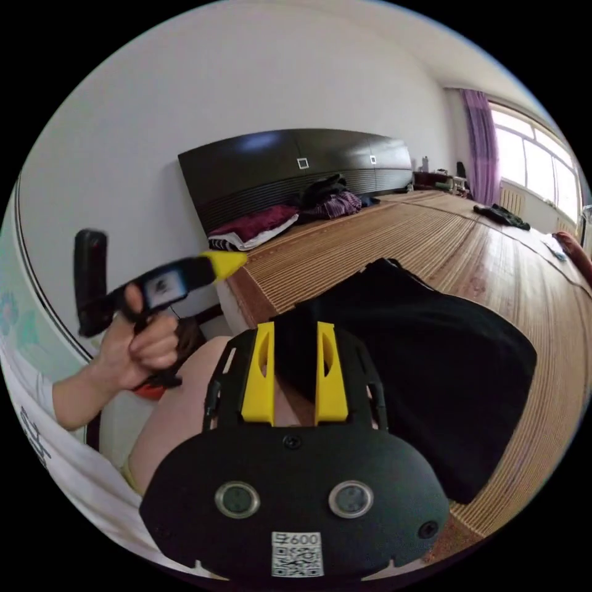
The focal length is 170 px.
**Question:** depth from camera for point (275,185)
**Answer:** about 99.9 centimetres

**Question:** How much more depth does point (351,168) have than point (383,369)?
**Answer:** about 95.3 centimetres

**Question:** Which of these two is further from the camera: point (248,181), point (412,385)?
**Answer:** point (248,181)

**Question:** If you measured straight from point (412,385) to point (248,181) with a ruler, what would you get?
**Answer:** about 123.0 centimetres

**Question:** Check whether the distance from the camera to point (199,251) is below 200 centimetres.
**Answer:** yes

**Question:** Camera-to-point (386,175) range?
**Answer:** about 130.2 centimetres

